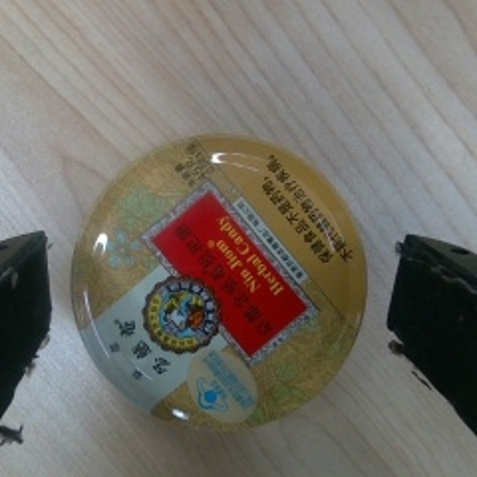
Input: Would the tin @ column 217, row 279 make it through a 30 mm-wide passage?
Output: no
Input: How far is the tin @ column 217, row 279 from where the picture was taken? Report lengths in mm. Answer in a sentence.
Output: The depth of the tin @ column 217, row 279 is 101 mm.
